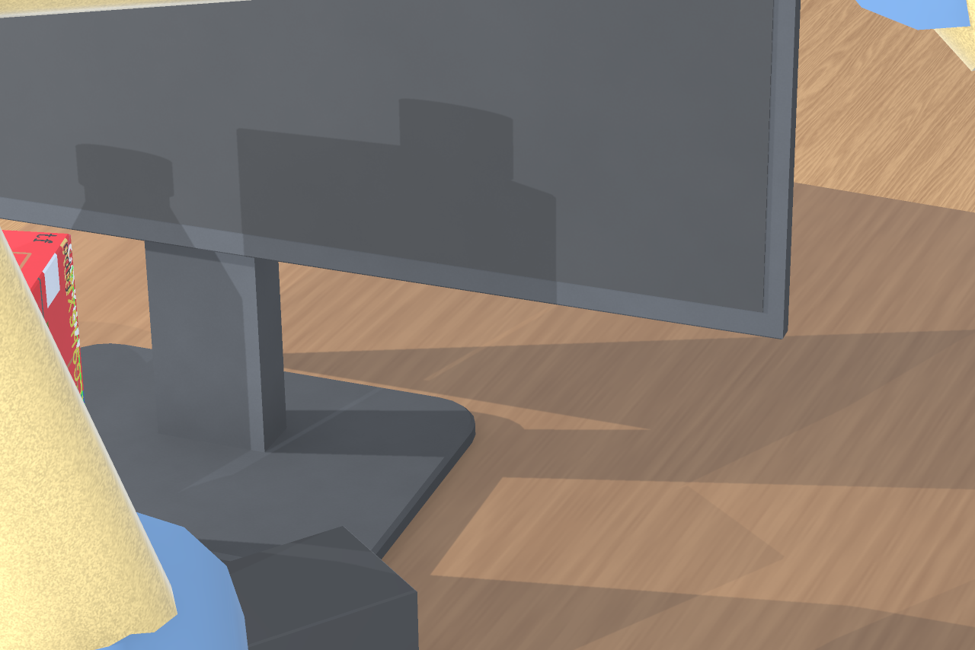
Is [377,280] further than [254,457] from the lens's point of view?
Yes

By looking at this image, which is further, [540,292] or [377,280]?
[377,280]

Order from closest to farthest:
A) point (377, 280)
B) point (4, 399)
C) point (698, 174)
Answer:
point (4, 399) < point (698, 174) < point (377, 280)

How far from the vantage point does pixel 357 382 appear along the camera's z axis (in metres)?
1.438

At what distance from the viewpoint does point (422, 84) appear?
4.034ft

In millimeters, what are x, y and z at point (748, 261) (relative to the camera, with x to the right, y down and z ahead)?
(108, -26, 1211)

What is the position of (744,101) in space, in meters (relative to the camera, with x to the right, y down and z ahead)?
(0.104, -0.090, 1.180)

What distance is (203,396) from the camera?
135.5 cm

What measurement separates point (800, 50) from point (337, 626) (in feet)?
9.306

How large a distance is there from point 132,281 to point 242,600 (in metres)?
0.429

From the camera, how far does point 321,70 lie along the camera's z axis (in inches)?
48.99

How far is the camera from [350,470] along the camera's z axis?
4.395 feet

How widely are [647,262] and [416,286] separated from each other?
1.062 feet

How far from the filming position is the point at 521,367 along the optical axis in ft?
4.760

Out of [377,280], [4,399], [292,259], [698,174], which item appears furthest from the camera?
[377,280]

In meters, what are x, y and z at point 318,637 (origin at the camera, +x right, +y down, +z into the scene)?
(-0.066, 0.122, 1.135)

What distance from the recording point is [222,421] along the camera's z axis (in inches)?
53.41

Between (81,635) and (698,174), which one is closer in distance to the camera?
(81,635)

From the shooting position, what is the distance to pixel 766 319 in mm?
1220

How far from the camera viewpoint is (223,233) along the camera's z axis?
1.299m

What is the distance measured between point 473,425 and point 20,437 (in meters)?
0.538

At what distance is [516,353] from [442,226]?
218 millimetres

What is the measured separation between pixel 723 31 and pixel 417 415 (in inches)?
11.74
